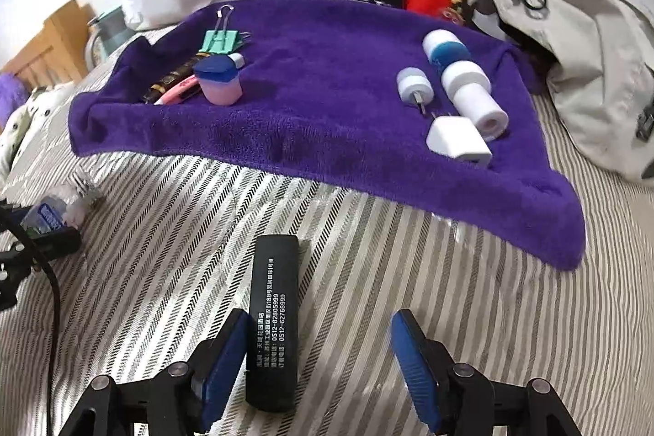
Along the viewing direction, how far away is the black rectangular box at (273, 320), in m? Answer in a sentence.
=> The black rectangular box at (273, 320) is at a depth of 0.115 meters.
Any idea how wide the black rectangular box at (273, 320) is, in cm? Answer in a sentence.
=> The span of the black rectangular box at (273, 320) from edge to edge is 2.0 centimeters.
